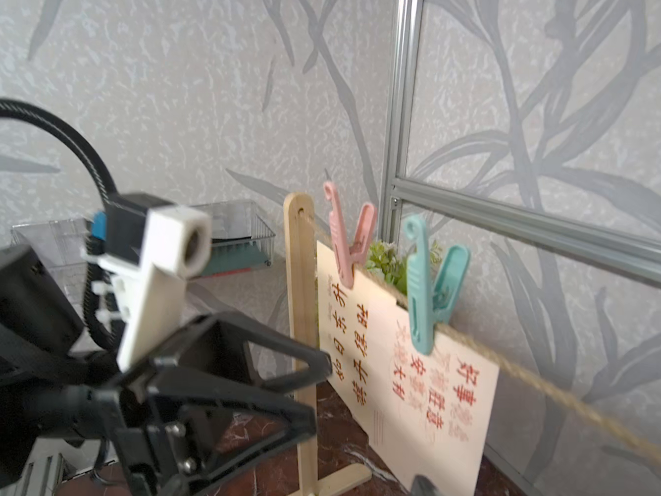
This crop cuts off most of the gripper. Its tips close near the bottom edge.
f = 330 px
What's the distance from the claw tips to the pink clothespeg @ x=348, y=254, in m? approximately 0.166 metres
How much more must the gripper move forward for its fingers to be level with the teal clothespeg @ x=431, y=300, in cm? approximately 9.5 centimetres
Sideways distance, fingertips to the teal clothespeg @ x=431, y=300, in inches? right: 2.7 inches
